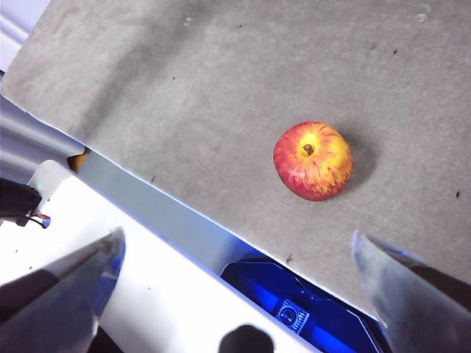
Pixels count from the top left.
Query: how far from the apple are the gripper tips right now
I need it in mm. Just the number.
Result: 173
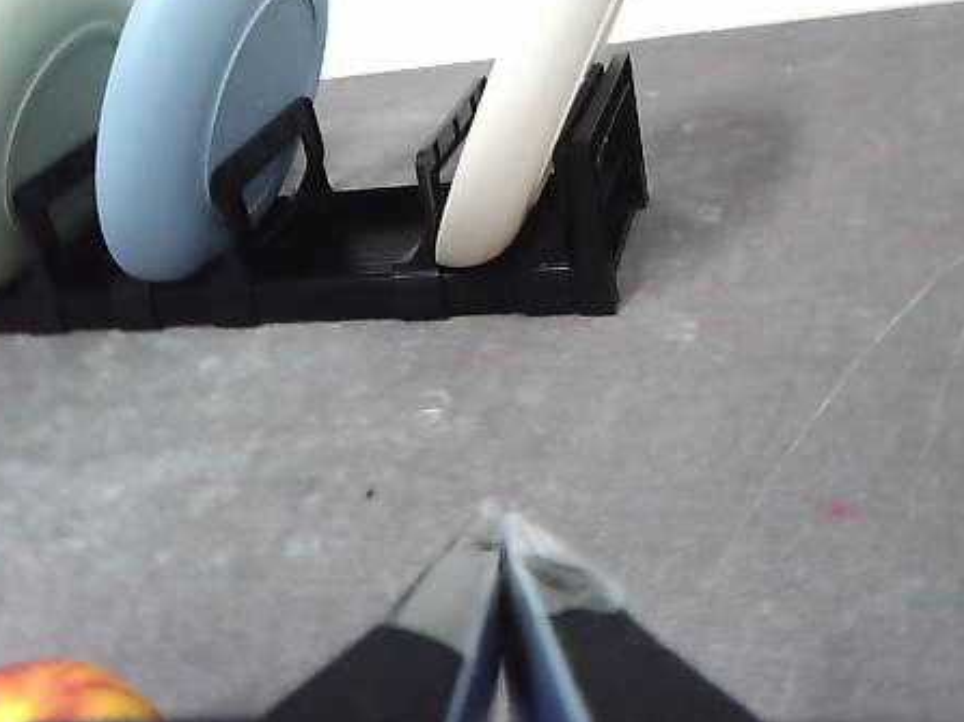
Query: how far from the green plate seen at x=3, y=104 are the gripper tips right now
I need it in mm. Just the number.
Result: 396
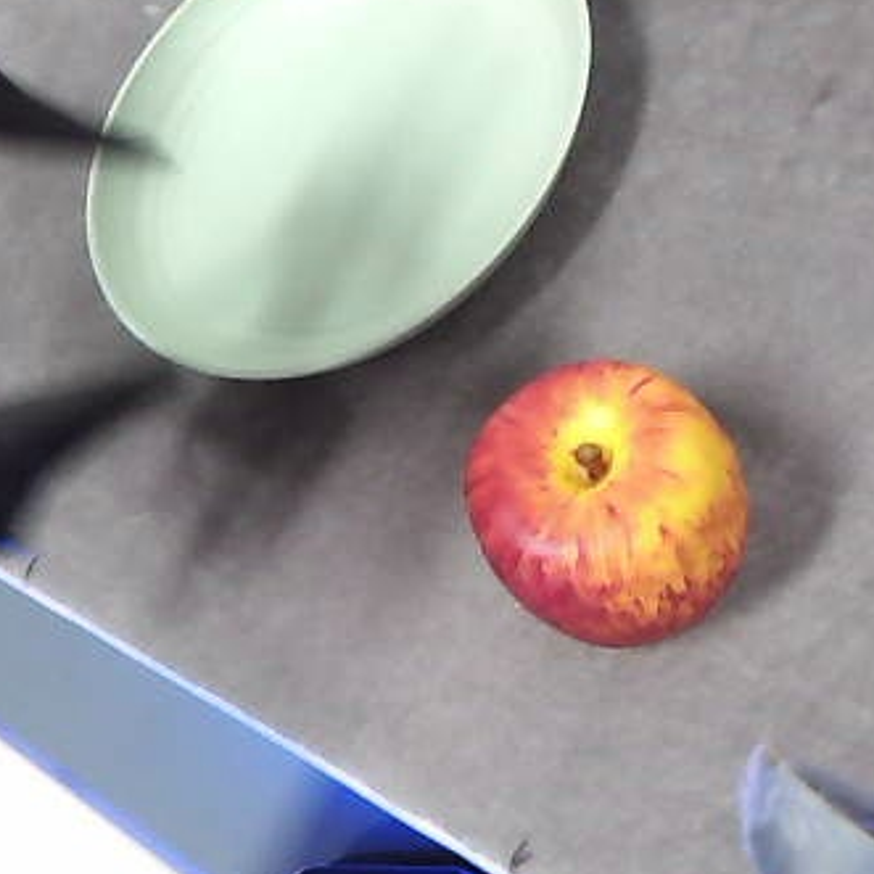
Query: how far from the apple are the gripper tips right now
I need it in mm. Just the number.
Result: 172
